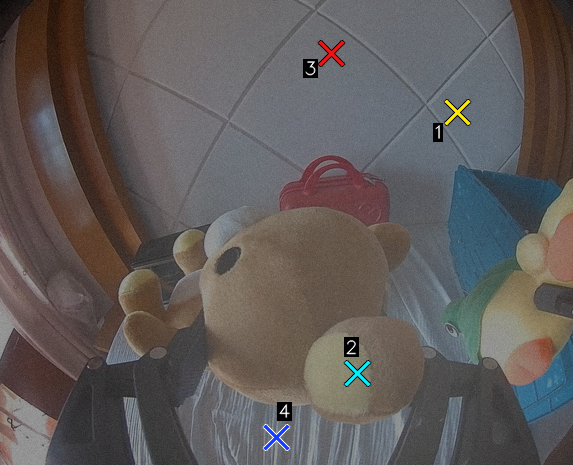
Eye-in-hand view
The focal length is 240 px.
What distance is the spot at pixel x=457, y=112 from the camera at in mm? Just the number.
541
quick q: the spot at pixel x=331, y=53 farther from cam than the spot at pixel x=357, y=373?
yes
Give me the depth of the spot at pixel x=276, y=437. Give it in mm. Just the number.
326
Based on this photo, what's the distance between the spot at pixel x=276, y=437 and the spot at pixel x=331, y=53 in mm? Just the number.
905
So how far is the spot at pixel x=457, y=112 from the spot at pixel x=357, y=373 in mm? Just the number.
833
